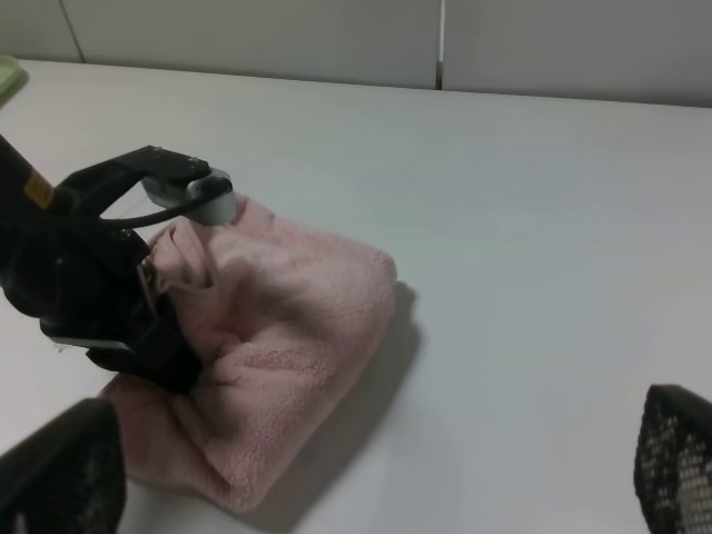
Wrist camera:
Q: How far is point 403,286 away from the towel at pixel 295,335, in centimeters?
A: 12.3 centimeters.
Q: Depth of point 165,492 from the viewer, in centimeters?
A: 39.8 centimeters.
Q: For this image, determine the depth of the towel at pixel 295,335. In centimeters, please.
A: 40.6 centimeters.
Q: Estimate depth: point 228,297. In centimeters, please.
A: 44.2 centimeters.
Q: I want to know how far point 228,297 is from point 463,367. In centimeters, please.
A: 16.1 centimeters.
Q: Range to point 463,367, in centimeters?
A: 44.8 centimeters.
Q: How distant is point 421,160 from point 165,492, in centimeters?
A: 35.5 centimeters.
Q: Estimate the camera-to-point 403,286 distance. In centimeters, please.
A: 50.3 centimeters.
